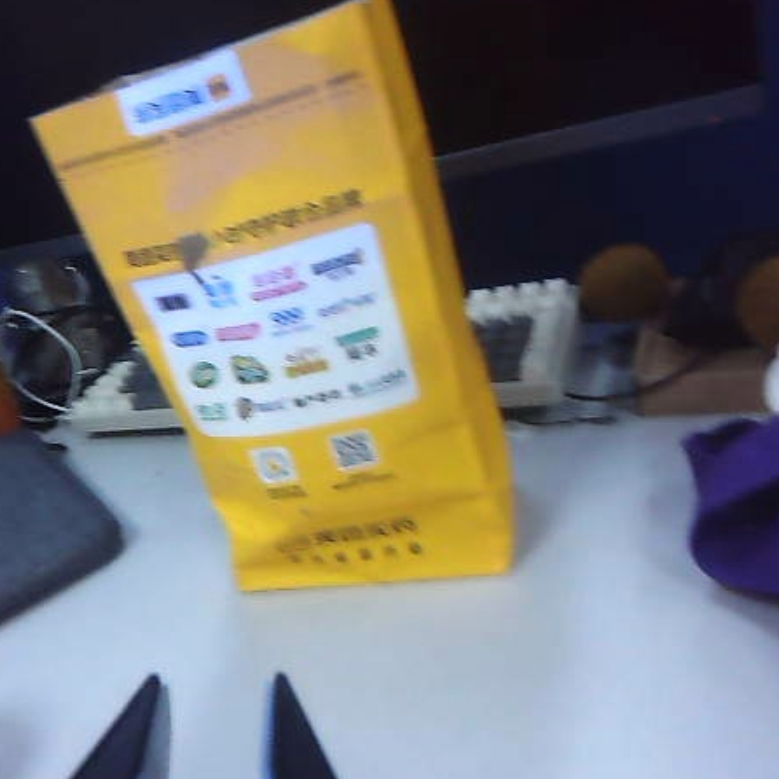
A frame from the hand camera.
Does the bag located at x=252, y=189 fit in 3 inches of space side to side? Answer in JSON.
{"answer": false}
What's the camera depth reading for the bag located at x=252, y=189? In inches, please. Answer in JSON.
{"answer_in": 13.0}
